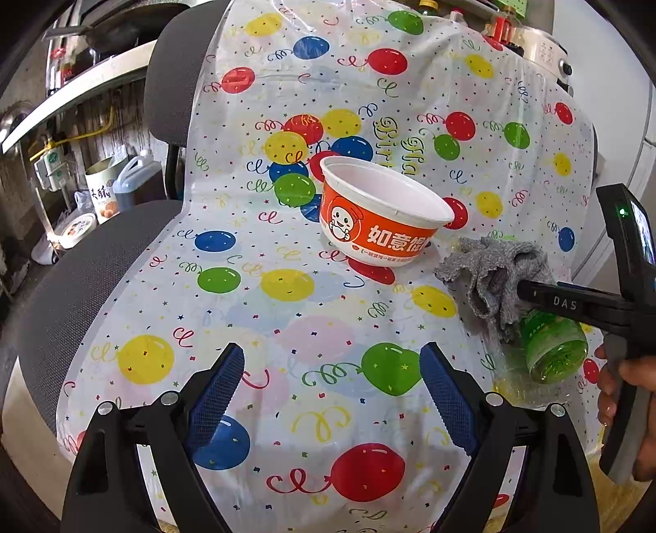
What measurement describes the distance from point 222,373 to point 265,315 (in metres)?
0.112

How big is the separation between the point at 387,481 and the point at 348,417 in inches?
2.02

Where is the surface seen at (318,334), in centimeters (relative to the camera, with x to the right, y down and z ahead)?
(-0.9, 4.2, 18.7)

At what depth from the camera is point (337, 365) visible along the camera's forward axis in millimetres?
169

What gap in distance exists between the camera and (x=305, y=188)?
12.21 inches

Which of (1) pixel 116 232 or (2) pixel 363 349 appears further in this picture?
(1) pixel 116 232

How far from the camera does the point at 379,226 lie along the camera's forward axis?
20.3 cm

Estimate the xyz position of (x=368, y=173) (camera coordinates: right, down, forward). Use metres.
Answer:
(0.047, -0.132, 0.294)

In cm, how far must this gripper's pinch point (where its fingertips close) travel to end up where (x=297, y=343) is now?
5.7

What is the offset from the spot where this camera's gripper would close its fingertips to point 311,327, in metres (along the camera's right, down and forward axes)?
(-0.014, 0.002, 0.061)

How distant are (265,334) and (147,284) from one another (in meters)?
0.136

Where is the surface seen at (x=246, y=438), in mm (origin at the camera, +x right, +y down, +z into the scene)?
(-51, 96, 125)

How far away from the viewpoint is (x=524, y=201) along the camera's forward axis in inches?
11.44

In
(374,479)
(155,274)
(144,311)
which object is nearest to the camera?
(374,479)

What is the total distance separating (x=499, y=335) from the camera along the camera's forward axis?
0.204 meters

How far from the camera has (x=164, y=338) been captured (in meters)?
0.166

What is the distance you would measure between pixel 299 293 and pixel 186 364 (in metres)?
0.112

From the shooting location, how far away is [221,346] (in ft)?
0.561

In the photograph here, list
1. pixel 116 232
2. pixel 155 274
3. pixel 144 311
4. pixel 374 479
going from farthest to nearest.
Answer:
pixel 116 232
pixel 155 274
pixel 144 311
pixel 374 479

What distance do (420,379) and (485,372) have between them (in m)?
0.067

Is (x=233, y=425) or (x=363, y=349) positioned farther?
(x=363, y=349)

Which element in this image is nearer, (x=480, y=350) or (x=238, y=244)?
(x=480, y=350)

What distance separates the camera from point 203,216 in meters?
0.299

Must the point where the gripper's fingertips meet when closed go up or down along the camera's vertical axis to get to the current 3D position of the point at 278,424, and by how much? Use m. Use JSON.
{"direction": "down", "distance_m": 0.054}

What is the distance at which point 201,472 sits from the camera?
104mm

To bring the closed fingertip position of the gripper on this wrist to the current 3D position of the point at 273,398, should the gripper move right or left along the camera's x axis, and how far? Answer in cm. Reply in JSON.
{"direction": "left", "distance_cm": 3.7}

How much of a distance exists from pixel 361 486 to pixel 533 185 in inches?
17.17
